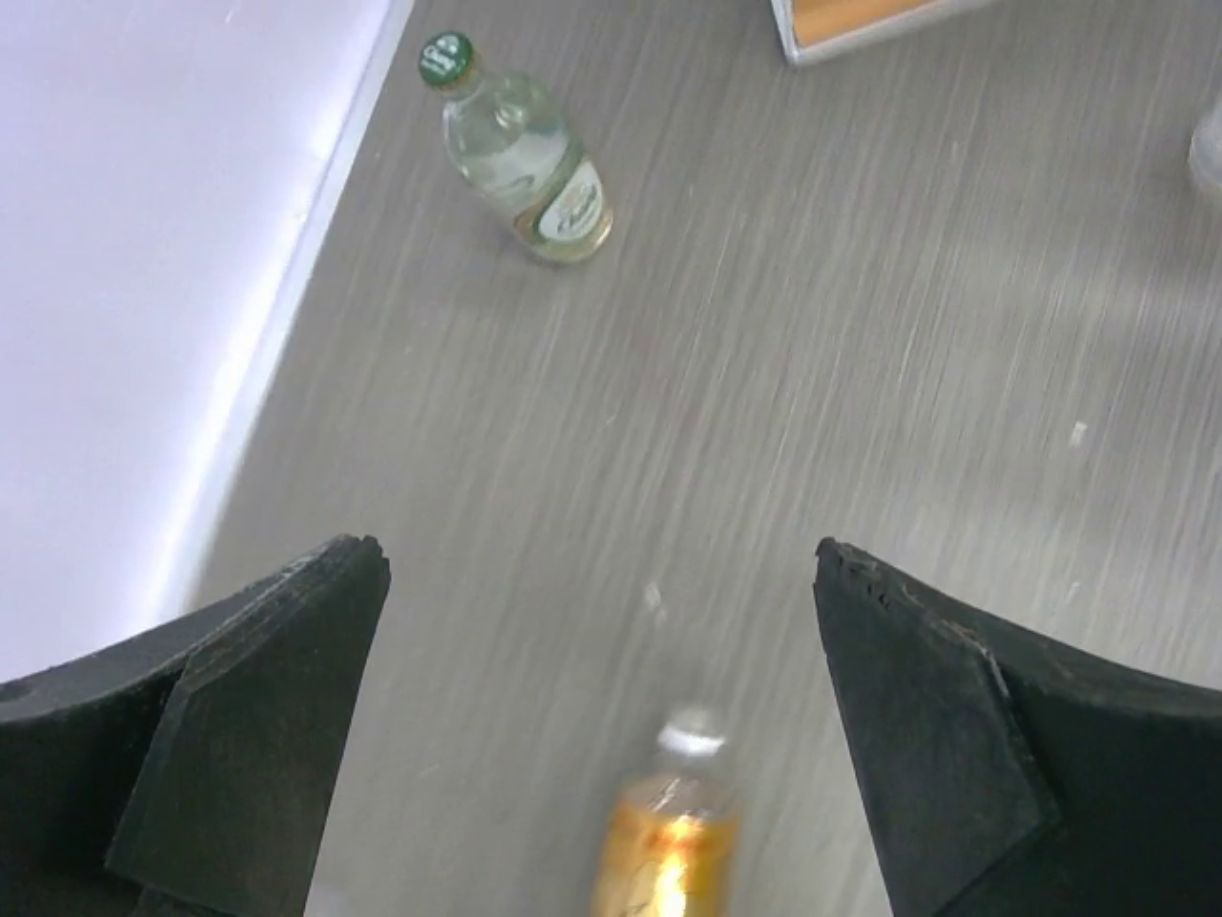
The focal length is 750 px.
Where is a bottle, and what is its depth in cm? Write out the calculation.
Pixel: (510, 144)
Endpoints: (469, 180), (560, 107)
Span in pixels = sqrt((560 - 469)**2 + (180 - 107)**2) = 117 px
Real span ~ 6.2 cm
Depth = focal length * real span / span in pixels = 750 * 6.2 / 117 = 39.7 cm
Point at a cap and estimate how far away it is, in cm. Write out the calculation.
Pixel: (447, 56)
Endpoints: (423, 80), (467, 37)
Span in pixels = sqrt((467 - 423)**2 + (80 - 37)**2) = 62 px
Real span ~ 2.7 cm
Depth = focal length * real span / span in pixels = 750 * 2.7 / 62 = 32.7 cm
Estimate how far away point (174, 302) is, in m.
0.512
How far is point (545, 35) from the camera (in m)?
0.522
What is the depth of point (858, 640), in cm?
12.4
